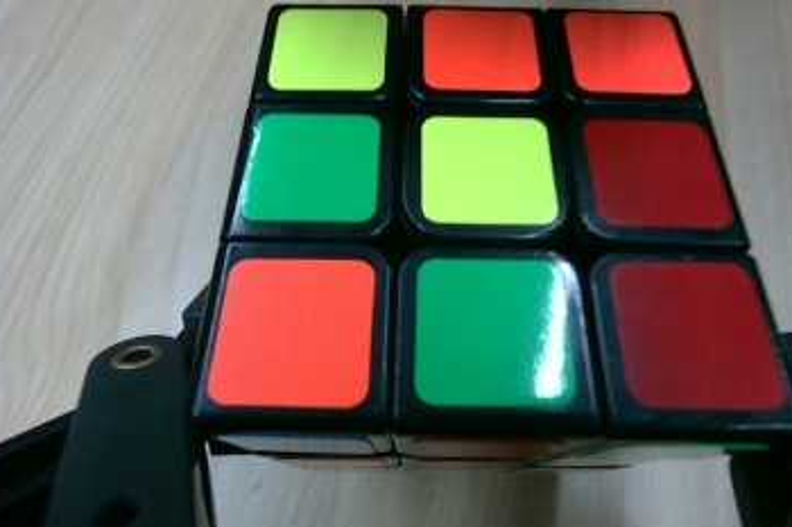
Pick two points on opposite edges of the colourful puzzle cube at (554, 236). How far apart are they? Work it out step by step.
Actual span: about 7.3 cm
Edges: (220, 236), (745, 236)
Span in pixels = 745 - 220 = 525 px
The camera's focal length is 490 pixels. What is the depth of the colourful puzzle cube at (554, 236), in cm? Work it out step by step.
Depth = focal length * actual span / span in pixels = 490 * 7.3 / 525 = 6.8 cm
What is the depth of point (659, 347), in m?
0.061
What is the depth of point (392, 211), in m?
0.070
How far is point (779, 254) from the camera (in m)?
0.138
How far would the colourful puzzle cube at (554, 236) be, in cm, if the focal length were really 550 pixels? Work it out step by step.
Depth = focal length * actual span / span in pixels = 550 * 7.3 / 525 = 7.6 cm
